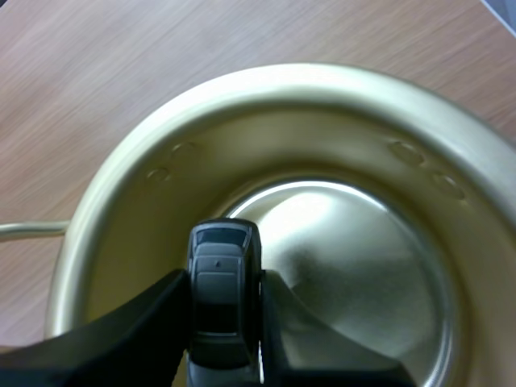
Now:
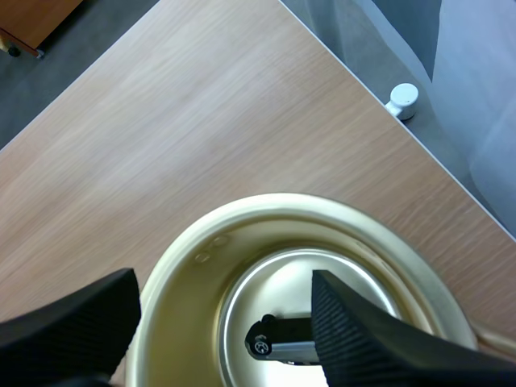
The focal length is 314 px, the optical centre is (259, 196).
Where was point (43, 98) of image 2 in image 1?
hidden
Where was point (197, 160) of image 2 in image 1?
[187, 58]
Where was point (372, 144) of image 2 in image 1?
[433, 35]
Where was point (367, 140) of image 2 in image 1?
[426, 29]
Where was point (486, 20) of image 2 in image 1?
out of view
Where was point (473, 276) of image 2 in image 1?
out of view
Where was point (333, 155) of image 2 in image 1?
[372, 50]
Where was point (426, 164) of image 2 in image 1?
out of view
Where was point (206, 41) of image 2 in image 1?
out of view
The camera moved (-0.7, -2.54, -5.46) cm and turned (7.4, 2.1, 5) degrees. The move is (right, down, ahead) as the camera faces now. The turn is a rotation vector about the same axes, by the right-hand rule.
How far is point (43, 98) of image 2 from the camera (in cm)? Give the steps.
Same point in image 1: hidden, so can't triangulate
Depth by eye: about 152.4 cm
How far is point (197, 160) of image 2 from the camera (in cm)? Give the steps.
Same point in image 1: (187, 58)
Lens distortion: small
Corrected for the turn = (187, 58) rotated by (-7.4, -2.1, -5) degrees = (169, 110)
Shift in y = 110 - 160 = -50 px
Pixels from centre = 110 - 196 = -86 px
Depth = (focal length * move down - pixels from centre * move ahead) / shift = (314 * (-2.54) - (-86) * (-5.46)) / (-50) = (-797.56 - 469.56) / (-50) = -1267.12 / (-50) = 25.3 cm
